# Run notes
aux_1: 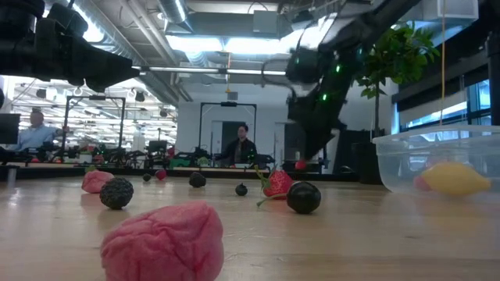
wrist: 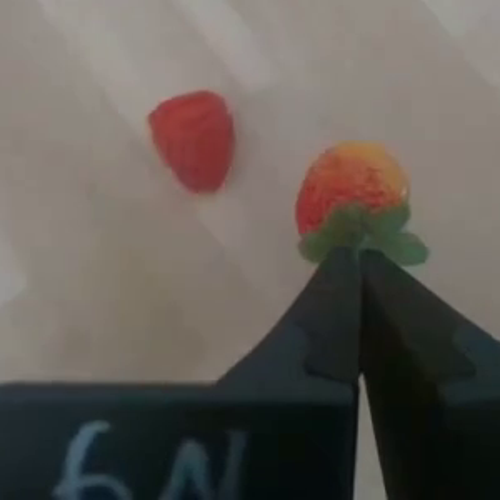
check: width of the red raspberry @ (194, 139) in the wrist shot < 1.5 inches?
Yes.
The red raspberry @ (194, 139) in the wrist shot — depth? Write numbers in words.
Six inches.
